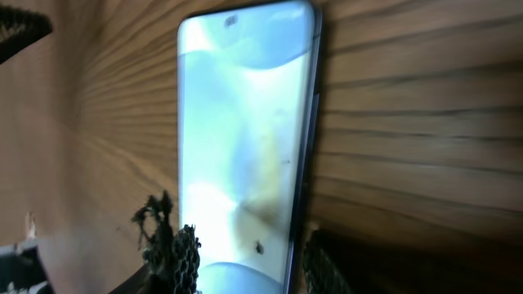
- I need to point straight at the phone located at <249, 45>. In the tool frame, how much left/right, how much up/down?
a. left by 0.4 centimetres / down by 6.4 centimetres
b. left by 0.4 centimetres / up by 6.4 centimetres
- b. left by 0.4 centimetres / up by 6.4 centimetres
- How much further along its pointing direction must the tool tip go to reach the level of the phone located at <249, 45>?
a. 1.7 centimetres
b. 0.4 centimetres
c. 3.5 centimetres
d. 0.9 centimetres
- c. 3.5 centimetres
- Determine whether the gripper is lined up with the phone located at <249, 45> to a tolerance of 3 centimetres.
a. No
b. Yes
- a. No
